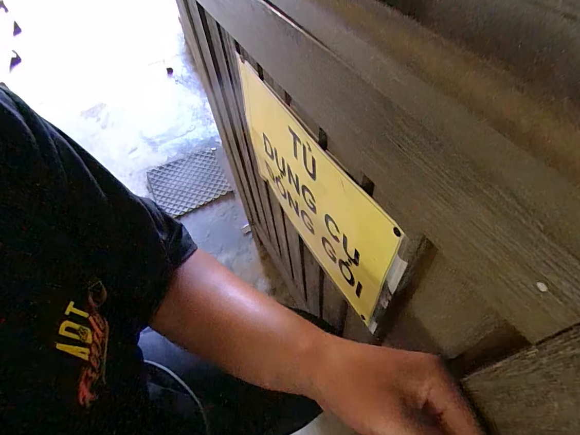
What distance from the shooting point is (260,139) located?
507 mm

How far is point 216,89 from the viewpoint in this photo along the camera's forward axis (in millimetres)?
609

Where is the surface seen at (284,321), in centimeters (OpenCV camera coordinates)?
(-0.5, 9.4, 28.9)

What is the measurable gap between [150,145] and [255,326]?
4.863ft

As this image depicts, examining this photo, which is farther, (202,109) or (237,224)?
(202,109)

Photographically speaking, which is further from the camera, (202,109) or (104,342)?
(202,109)

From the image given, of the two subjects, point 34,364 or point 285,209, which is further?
point 285,209

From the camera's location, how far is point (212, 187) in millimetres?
1289

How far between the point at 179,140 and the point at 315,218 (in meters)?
1.343

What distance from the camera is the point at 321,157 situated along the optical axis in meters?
0.275

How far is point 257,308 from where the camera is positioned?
30.8 centimetres

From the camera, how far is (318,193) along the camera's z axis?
1.070 ft

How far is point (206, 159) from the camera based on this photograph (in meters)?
1.413

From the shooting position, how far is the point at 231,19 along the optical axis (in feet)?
1.181

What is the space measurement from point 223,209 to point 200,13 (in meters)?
0.788

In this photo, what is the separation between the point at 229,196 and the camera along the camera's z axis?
4.052ft

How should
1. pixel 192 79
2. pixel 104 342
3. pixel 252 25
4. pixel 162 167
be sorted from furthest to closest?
1. pixel 192 79
2. pixel 162 167
3. pixel 252 25
4. pixel 104 342

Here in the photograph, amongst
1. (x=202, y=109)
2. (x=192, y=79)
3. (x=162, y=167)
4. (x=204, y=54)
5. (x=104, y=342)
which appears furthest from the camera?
(x=192, y=79)

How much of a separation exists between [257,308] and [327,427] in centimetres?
60.1

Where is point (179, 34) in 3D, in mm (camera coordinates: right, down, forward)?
(-792, -1317, 2292)

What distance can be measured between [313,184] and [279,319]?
0.134 metres

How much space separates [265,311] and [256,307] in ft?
0.038

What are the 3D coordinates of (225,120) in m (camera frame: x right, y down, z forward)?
(-0.137, -0.207, 0.677)
